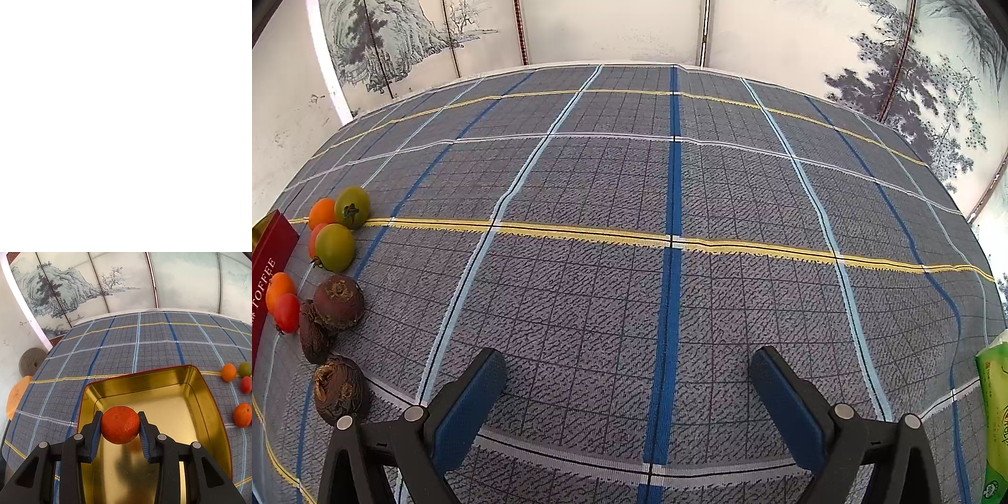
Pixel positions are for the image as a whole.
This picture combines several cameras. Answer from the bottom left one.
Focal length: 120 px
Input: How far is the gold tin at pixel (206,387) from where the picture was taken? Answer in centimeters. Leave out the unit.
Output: 13.8
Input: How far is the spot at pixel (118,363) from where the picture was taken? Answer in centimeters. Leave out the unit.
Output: 26.7
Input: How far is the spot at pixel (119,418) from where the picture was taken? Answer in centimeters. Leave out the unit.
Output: 9.3
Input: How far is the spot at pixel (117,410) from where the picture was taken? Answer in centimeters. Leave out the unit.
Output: 10.0
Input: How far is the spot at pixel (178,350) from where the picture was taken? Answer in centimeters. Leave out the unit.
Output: 26.0
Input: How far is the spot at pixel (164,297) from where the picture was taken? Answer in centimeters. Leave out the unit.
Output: 66.6
